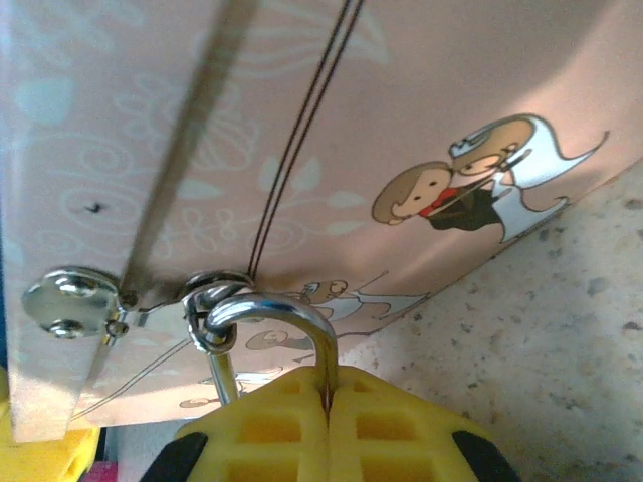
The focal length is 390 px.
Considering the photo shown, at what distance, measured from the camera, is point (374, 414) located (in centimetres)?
7.1

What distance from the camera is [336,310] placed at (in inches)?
3.89

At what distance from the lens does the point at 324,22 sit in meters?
0.042

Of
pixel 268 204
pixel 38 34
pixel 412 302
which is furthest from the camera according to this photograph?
pixel 412 302

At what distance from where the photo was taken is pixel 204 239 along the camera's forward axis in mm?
68

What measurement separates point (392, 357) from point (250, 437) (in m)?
0.049

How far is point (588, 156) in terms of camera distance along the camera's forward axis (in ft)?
0.210

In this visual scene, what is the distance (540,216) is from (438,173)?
2.8 cm

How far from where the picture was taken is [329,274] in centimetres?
8.4

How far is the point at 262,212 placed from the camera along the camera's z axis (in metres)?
0.064

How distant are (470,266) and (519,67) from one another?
0.159 feet

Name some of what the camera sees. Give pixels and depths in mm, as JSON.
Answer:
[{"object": "padlock", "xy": [324, 346], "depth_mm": 80}]

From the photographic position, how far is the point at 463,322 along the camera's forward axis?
0.296 feet

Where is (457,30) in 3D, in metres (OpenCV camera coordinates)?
(0.015, -0.025, 0.045)

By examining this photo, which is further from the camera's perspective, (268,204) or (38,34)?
(268,204)

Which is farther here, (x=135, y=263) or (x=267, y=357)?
(x=267, y=357)

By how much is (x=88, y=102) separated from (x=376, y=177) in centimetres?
3.9

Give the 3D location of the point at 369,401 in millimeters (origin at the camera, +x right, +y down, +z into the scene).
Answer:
(9, 30, 74)
